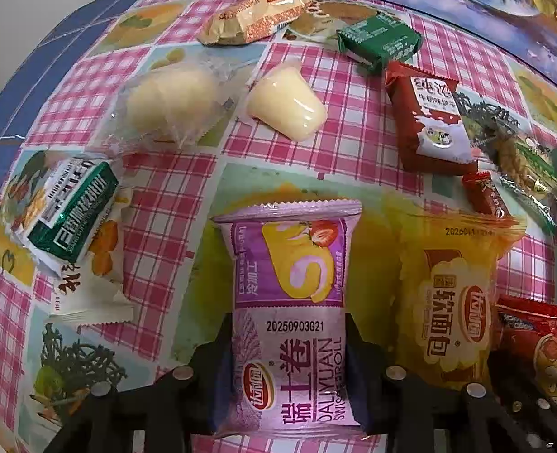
depth of the surface at <406, 267>
Report lengths in centimetres. Round it. Digits only.
10
From where the camera stands, is the surface at <383, 393> or the surface at <317, 51> closer?
surface at <383, 393>
How far back from the lens is the surface at <419, 35>? Report lengths in centimetres. Round it. Digits only.
17
